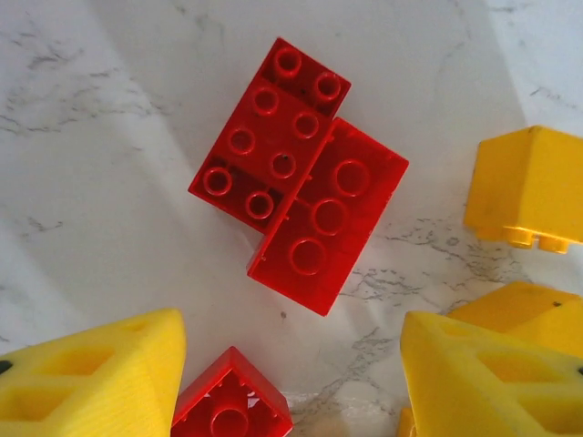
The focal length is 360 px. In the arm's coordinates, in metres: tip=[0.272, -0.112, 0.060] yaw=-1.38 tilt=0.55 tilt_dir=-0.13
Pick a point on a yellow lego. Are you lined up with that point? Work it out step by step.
Yellow lego: at (525, 196)
Going straight down, the gripper lands at: (271, 290)
Offset right in the image ~ 0.088 m
Offset up in the image ~ 0.038 m
Image right, in the arm's axes = (cos(yaw), sin(yaw)) = (cos(-1.38), sin(-1.38)) = (0.190, -0.982)
Image up, in the arm's axes = (-sin(yaw), cos(yaw)) = (0.982, 0.190)
Move = offset right * image right + offset up * image up = 0.088 * (0.190, -0.982) + 0.038 * (0.982, 0.190) = (0.054, -0.079) m
Goal = tip + move = (0.272, -0.112) + (0.054, -0.079) = (0.326, -0.191) m
Length of the move = sqrt(0.054**2 + (-0.079)**2) = 0.096 m
Lined up (within 0.02 m)? 0.096 >= 0.02, so no
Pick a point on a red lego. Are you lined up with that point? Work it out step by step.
Red lego: at (304, 259)
Going straight down, the gripper lands at: (271, 290)
Offset right in the image ~ 0.009 m
Offset up in the image ~ 0.016 m
Image right, in the arm's axes = (cos(yaw), sin(yaw)) = (cos(-1.38), sin(-1.38)) = (0.190, -0.982)
Image up, in the arm's axes = (-sin(yaw), cos(yaw)) = (0.982, 0.190)
Move = offset right * image right + offset up * image up = 0.009 * (0.190, -0.982) + 0.016 * (0.982, 0.190) = (0.017, -0.006) m
Goal = tip + move = (0.272, -0.112) + (0.017, -0.006) = (0.289, -0.118) m
Length of the move = sqrt(0.017**2 + (-0.006)**2) = 0.018 m
Lined up (within 0.02 m)? 0.018 < 0.02, so yes
